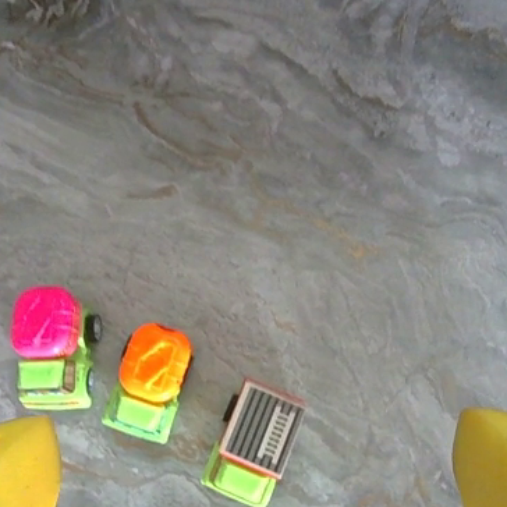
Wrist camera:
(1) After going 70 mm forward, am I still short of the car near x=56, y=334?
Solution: Yes
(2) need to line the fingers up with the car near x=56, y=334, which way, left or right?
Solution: left
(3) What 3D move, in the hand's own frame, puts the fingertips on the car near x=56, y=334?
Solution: Left 79 mm, then down 58 mm, then forward 111 mm
